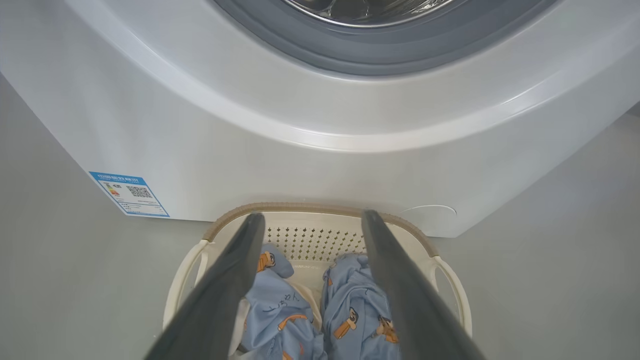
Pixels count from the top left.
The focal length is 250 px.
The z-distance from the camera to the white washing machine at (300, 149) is 27 cm.
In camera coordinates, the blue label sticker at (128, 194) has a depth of 33 cm.
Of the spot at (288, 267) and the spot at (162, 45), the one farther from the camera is the spot at (288, 267).
